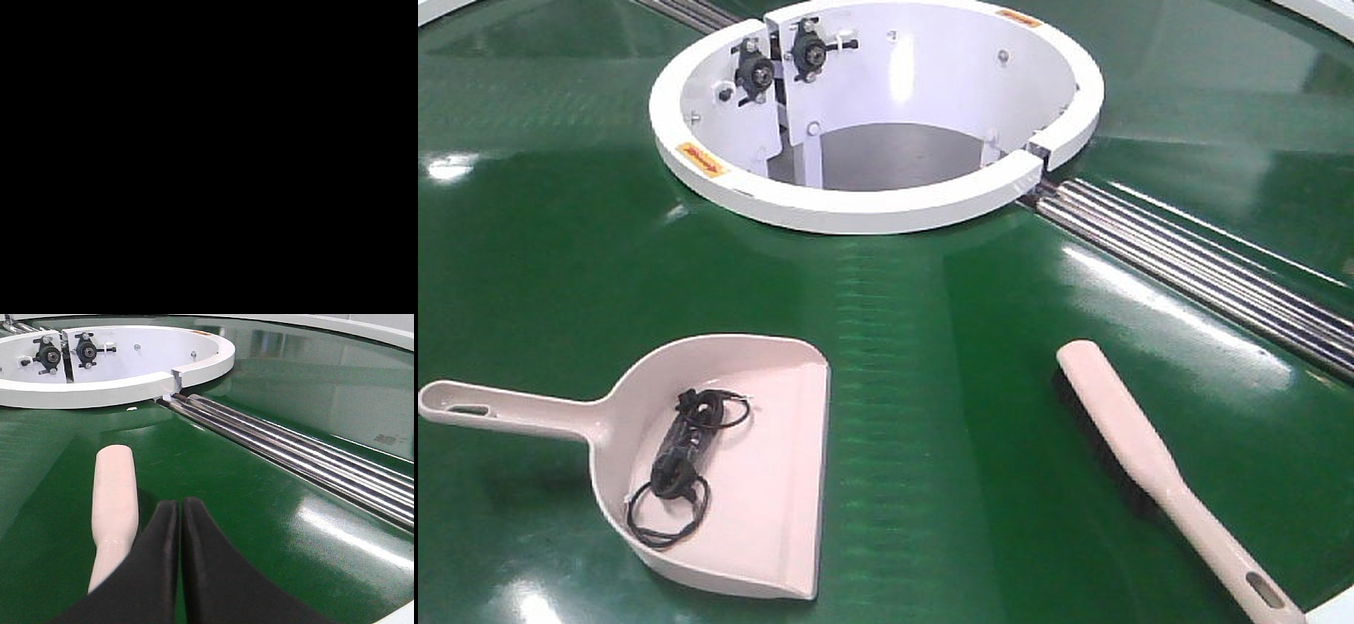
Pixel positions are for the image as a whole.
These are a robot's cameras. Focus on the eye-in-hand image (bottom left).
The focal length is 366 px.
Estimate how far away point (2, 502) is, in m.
0.41
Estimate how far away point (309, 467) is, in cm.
47.3
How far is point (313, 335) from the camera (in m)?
1.25
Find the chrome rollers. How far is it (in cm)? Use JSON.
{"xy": [296, 455], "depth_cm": 50.4}
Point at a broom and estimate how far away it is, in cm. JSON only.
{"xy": [114, 506], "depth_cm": 33.1}
